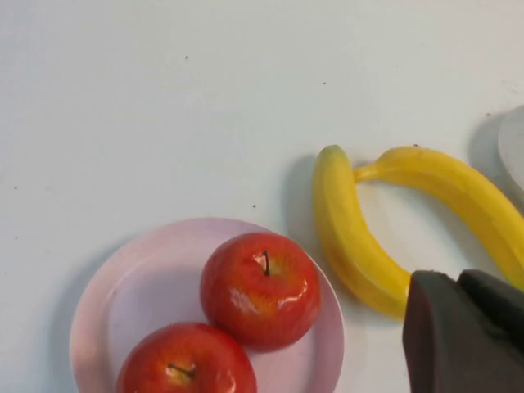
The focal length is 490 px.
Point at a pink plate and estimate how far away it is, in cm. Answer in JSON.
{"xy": [144, 290], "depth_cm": 37.0}
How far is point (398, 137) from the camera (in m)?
0.49
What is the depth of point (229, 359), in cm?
27.3
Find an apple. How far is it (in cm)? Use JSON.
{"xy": [186, 356], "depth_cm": 27.1}
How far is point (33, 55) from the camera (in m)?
0.53
